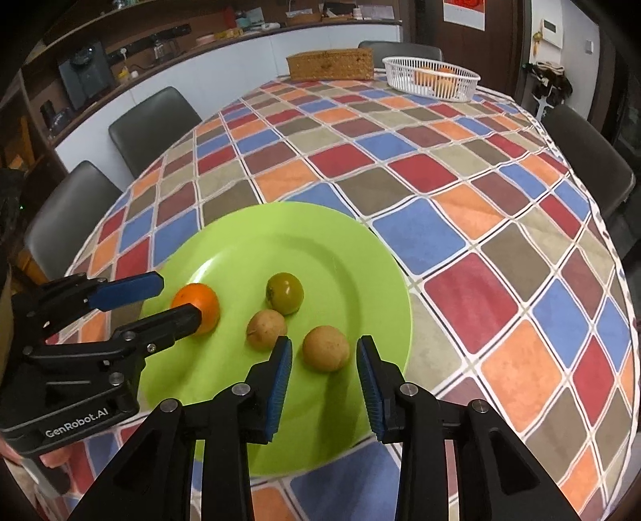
Query: Answer right or left: where is the small orange at (196, 293) relative to the speckled tan fruit at (325, 346) in the photo?
Result: left
Query: Is the speckled tan fruit at (325, 346) over 0.016 meters across? Reply YES or NO.
Result: YES
Query: where is the speckled tan fruit at (325, 346) relative to the round brown fruit at (265, 326) in camera left/right, up/down, forward/back terms?
Result: right: 0.038 meters; down: 0.010 meters; back: 0.009 meters
Query: With the gripper camera view in mind, would the green fruit at (283, 293) be narrower than 0.07 meters? Reply YES or NO.
Result: YES
Query: As the camera sees it, how much left or right, up or down, and forward or back does the green fruit at (283, 293) need to travel to get to the speckled tan fruit at (325, 346)?
Result: right: 0.027 meters; down: 0.029 meters; back: 0.020 meters
